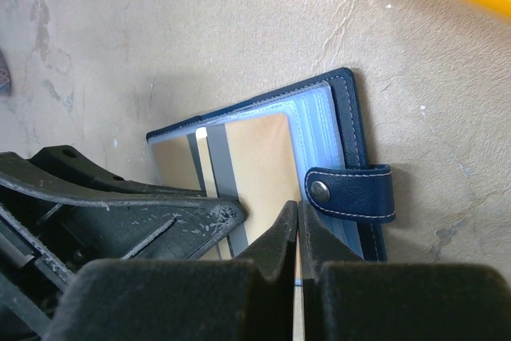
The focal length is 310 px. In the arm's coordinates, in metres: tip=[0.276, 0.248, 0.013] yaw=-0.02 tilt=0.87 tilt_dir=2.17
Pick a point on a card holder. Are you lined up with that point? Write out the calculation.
Card holder: pixel (355, 187)
Spot straight below the gripper: (309, 201)
Offset right in the image ≈ 0.031 m
Offset up in the image ≈ 0.015 m
Image right, in the arm's axes = (cos(yaw), sin(yaw)) = (cos(-0.02), sin(-0.02)) = (1.000, -0.020)
Image up, in the arm's axes = (-sin(yaw), cos(yaw)) = (0.020, 1.000)
Move = offset right * image right + offset up * image up = 0.031 * (1.000, -0.020) + 0.015 * (0.020, 1.000) = (0.031, 0.014) m
Target = tip + move = (0.276, 0.248) + (0.031, 0.014) = (0.307, 0.262) m
Distance to move = sqrt(0.031^2 + 0.014^2) = 0.034 m
Lined up (within 0.02 m)? 0.034 >= 0.02, so no
